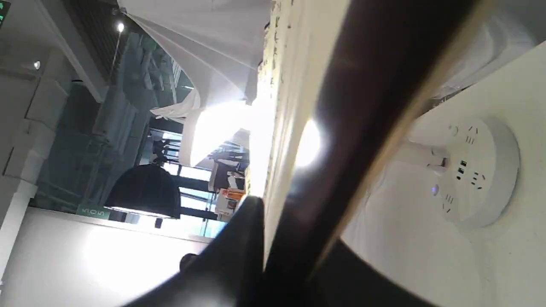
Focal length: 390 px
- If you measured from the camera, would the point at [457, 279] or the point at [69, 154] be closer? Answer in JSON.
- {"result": "point at [457, 279]"}
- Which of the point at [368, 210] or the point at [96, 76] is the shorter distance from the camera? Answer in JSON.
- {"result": "point at [368, 210]"}
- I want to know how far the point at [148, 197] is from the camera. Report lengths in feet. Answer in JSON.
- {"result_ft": 11.6}
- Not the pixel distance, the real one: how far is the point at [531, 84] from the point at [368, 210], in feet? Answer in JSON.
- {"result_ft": 1.5}
